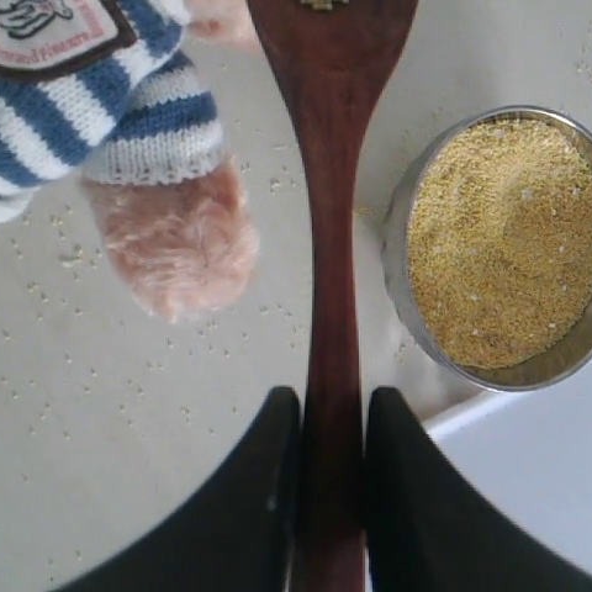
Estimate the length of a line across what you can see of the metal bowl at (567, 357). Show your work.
Actual span ≈ 14.2 cm
Opposite edges: (439, 363), (584, 128)
Span in pixels = √((584 - 439)² + (363 - 128)²) = 276 px
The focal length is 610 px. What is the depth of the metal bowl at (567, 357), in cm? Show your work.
Depth = focal length × actual span / span in pixels = 610 × 14.2 / 276 = 31.4 cm
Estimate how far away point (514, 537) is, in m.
0.071
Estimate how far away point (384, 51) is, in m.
0.123
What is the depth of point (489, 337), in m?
0.327
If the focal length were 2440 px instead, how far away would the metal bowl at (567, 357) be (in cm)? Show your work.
Depth = focal length × actual span / span in pixels = 2440 × 14.2 / 276 = 125.5 cm
